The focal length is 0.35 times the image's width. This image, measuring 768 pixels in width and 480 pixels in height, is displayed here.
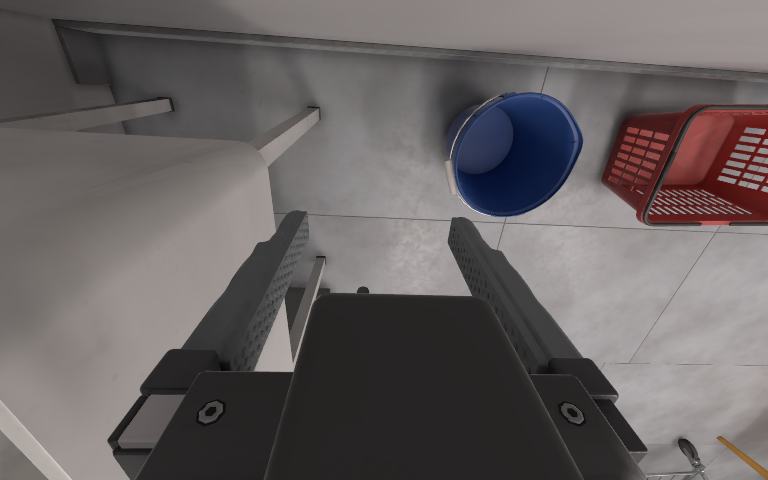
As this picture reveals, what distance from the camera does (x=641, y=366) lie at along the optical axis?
142.2 cm

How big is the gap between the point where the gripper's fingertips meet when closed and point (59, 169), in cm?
22.3

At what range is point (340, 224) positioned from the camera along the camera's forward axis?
1013mm

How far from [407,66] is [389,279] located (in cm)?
71.2

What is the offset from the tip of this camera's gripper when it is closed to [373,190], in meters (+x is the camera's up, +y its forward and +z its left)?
(0.155, 0.790, 0.032)

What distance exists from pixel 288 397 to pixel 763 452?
10.882 ft

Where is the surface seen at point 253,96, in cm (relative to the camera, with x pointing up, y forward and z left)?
(40.3, 81.8, 36.6)

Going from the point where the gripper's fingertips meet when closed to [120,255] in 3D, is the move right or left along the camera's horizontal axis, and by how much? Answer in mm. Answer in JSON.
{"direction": "left", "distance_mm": 130}

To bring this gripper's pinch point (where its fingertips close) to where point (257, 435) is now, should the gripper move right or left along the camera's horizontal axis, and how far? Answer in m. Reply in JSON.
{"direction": "left", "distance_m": 0.019}

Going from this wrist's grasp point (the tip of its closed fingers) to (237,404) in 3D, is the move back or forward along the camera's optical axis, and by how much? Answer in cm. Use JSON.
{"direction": "back", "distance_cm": 11.5}

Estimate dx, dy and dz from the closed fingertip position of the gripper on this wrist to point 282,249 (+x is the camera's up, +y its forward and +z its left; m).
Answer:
(-0.011, -0.044, 0.041)

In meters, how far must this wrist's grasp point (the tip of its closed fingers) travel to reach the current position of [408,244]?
0.896

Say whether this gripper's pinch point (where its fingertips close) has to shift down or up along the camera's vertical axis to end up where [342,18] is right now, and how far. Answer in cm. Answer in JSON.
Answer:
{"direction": "up", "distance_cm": 32.9}

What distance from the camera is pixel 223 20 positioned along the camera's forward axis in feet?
1.731

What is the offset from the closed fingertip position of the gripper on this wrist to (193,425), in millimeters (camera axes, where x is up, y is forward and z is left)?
(-39, -118, 31)

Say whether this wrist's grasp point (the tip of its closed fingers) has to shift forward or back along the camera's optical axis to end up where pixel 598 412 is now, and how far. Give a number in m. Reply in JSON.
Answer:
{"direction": "back", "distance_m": 0.112}

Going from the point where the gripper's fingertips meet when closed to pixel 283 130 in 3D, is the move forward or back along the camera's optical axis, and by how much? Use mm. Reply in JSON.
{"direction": "forward", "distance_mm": 358}

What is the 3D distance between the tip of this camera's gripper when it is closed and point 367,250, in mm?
900

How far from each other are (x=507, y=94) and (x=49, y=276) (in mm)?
700

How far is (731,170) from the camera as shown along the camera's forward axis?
3.162 ft
